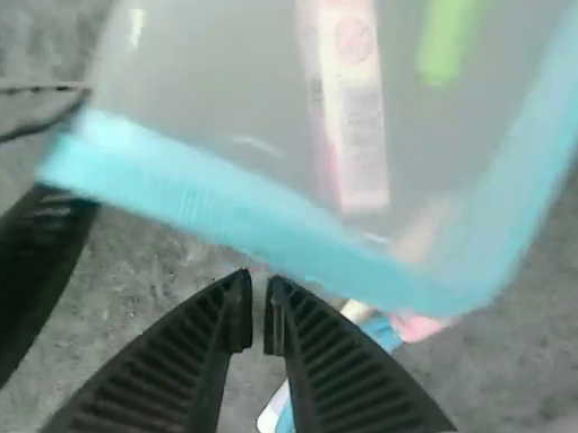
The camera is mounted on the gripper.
Measure point [268, 241] to point [135, 407], straight line. Report lengths in m. 0.065
Camera-to-point [208, 259] range (m)? 0.226
How far do you reckon point [207, 275] is from point [416, 227] (m)? 0.094
